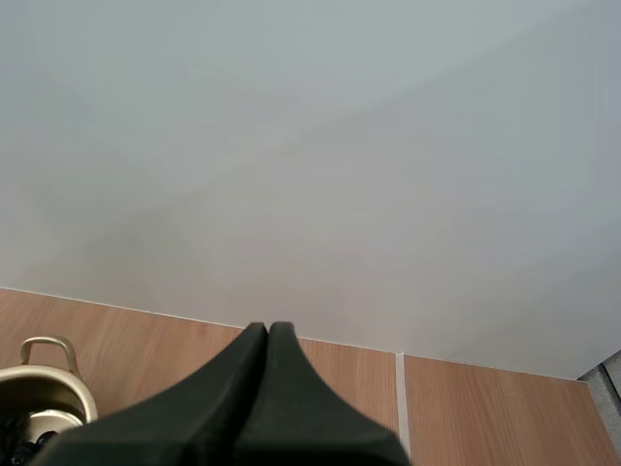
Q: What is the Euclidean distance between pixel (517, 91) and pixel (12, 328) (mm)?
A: 622 millimeters
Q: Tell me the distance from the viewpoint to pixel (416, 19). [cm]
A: 23.7 centimeters
